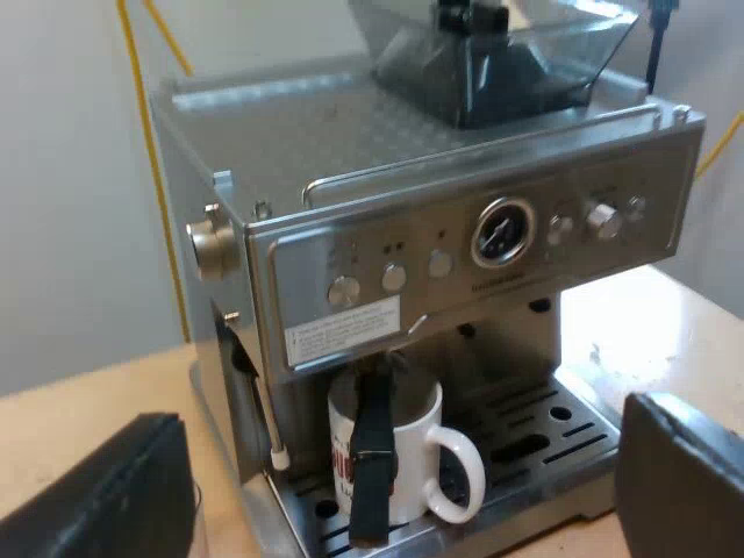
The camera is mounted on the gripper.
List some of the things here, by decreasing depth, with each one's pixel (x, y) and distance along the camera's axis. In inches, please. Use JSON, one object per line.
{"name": "white mug", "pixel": [416, 409], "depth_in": 19.1}
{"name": "clear glass", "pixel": [550, 55], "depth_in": 17.5}
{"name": "black portafilter", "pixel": [373, 457], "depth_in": 14.9}
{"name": "silver espresso machine", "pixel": [434, 197], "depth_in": 14.8}

